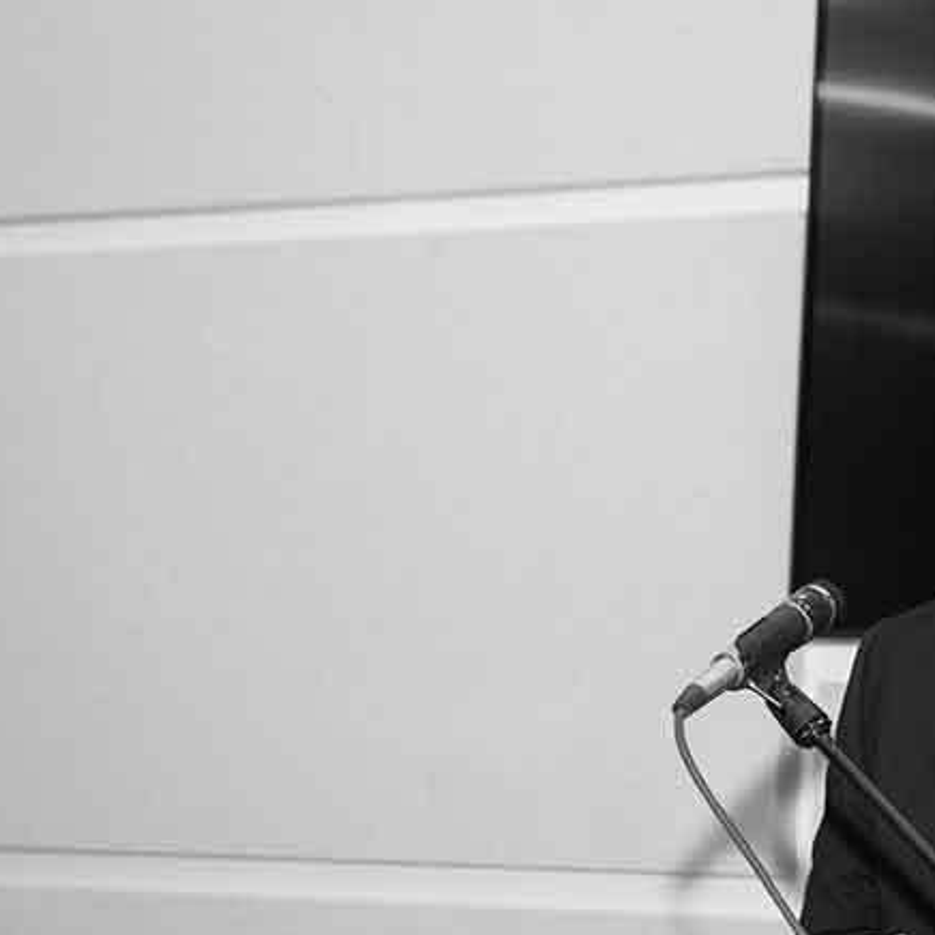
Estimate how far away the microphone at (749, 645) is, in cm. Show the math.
Opposite edges: (680, 715), (838, 589)
True size parallel to the image plane ≈ 13.5 cm
Size in pixels = √((838 − 680)² + (715 − 589)²) = 202 px
Focal length ≈ 5530 px
Distance from the camera = focal length × true size ÷ size in pixels = 5530 × 13.5 ÷ 202 = 369.6 cm
